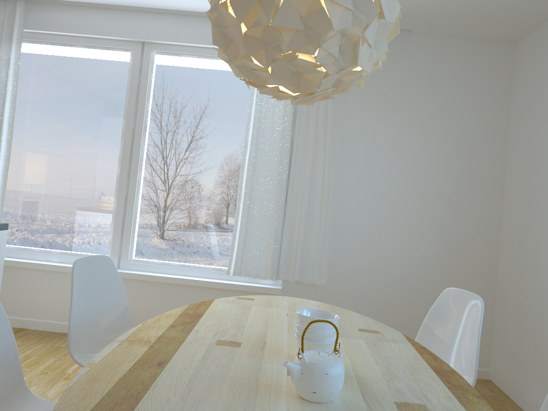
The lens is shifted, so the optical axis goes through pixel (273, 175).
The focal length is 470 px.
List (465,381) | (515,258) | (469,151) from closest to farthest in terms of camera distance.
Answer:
(465,381)
(515,258)
(469,151)

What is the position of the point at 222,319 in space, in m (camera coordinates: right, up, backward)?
(-0.22, -0.61, -2.01)

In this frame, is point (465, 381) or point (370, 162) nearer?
point (465, 381)

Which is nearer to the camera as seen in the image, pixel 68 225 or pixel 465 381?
pixel 465 381

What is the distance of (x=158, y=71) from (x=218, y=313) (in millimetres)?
2552

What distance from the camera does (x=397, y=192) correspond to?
383 cm

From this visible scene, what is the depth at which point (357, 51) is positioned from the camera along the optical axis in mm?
1398

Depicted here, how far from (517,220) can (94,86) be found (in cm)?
356

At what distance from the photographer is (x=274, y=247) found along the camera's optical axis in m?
3.70

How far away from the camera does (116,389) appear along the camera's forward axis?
1236 mm

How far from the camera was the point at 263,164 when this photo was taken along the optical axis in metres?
3.78

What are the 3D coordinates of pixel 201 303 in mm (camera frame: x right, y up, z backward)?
(-346, -611, -2258)

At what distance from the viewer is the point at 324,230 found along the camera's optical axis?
3.75m

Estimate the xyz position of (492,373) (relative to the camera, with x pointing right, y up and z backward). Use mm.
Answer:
(1706, -1550, -3705)

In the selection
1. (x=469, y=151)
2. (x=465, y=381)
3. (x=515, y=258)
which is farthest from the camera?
(x=469, y=151)

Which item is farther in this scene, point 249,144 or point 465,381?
point 249,144

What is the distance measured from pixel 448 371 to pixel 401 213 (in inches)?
88.9

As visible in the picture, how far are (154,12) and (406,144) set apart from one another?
2.36 meters

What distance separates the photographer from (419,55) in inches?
152

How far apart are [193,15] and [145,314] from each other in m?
2.49

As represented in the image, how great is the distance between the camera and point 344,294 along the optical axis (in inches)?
150

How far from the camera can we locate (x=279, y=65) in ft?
4.59

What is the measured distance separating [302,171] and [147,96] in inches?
57.5
